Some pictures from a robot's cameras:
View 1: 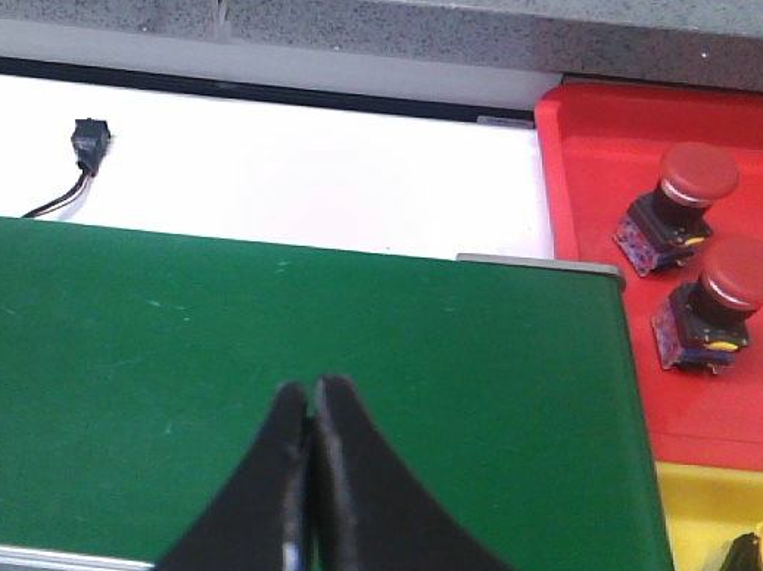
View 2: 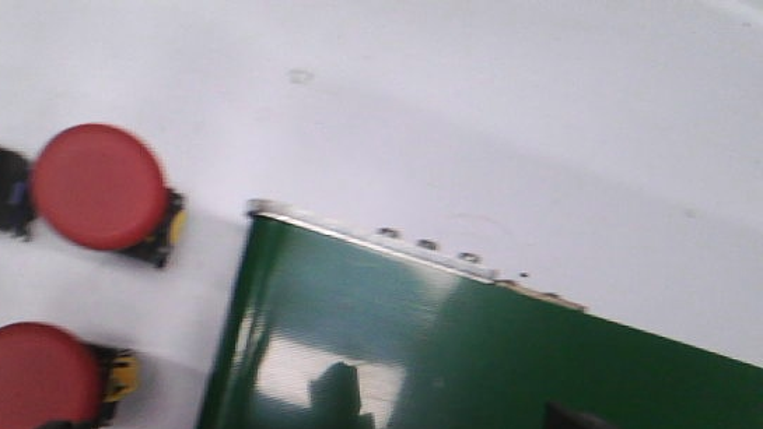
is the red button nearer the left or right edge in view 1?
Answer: Right.
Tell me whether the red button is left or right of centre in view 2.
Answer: Left.
